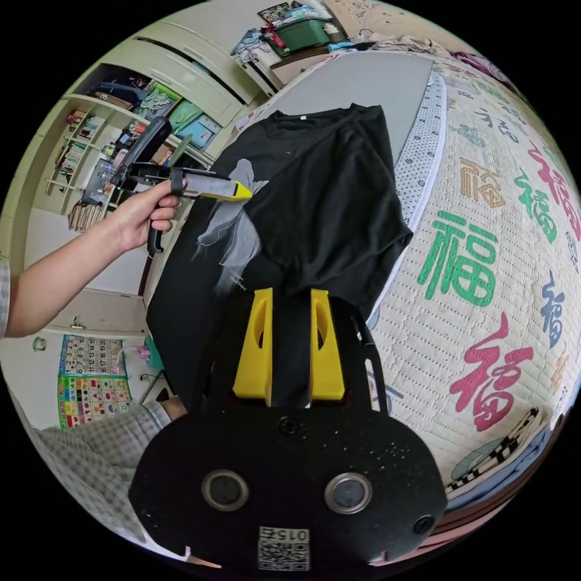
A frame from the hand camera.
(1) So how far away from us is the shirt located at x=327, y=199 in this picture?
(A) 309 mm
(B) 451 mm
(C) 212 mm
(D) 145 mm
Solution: C
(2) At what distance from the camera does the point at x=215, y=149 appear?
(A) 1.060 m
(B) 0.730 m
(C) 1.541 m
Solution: C
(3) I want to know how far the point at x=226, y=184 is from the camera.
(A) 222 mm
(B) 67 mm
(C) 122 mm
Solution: A
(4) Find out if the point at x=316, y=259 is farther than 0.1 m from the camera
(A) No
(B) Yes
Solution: B
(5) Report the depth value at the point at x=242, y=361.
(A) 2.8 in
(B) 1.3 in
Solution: A
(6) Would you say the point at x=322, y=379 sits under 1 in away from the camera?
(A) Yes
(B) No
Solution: B
